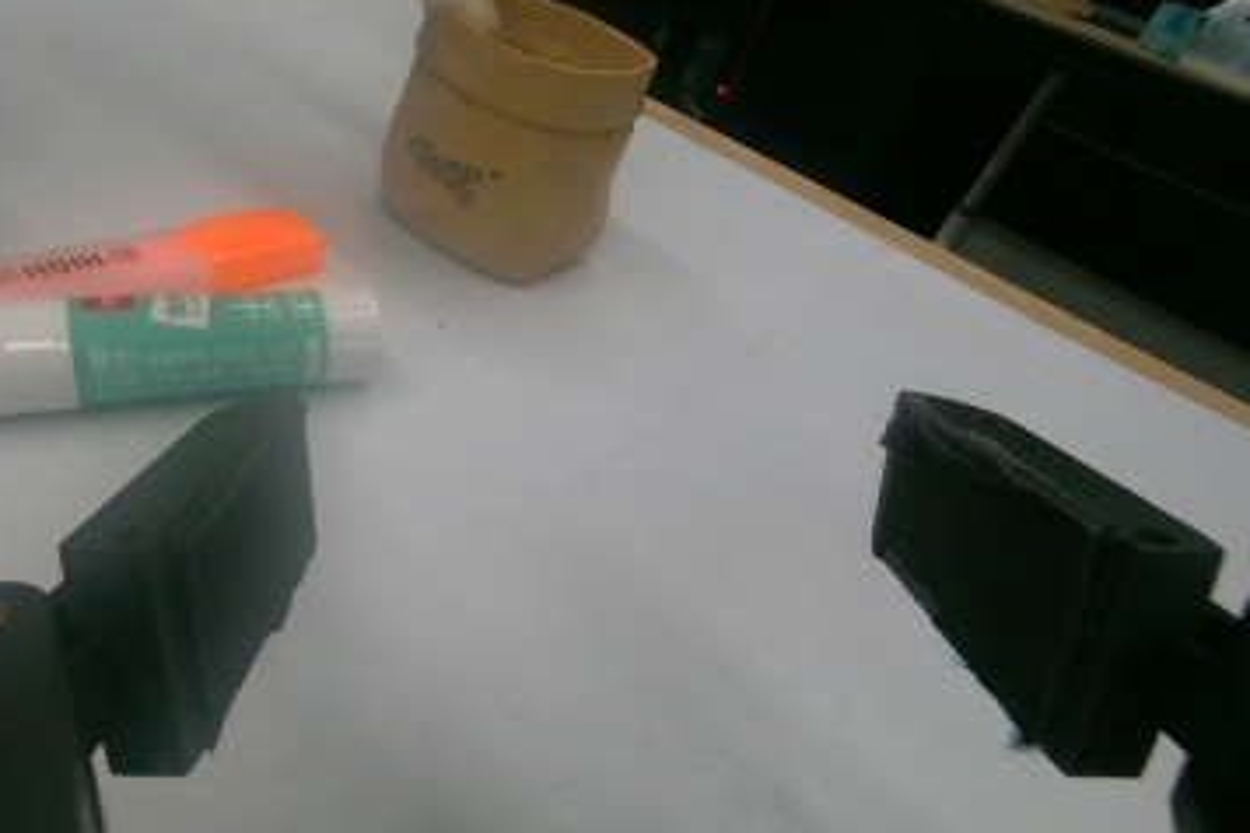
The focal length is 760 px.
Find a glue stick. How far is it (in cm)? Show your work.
Position in the image: (26, 355)
Endpoints: (151, 295), (155, 400)
Size in pixels = sqrt((155 - 151)^2 + (400 - 295)^2) = 105 px
Real size ≈ 2.4 cm
Distance = focal length * real size / size in pixels = 760 * 2.4 / 105 = 17.4 cm
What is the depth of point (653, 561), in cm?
19.0
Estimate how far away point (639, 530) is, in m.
0.20
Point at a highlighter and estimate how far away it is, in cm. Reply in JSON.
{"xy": [250, 246], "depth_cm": 22.6}
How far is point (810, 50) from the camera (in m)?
1.65
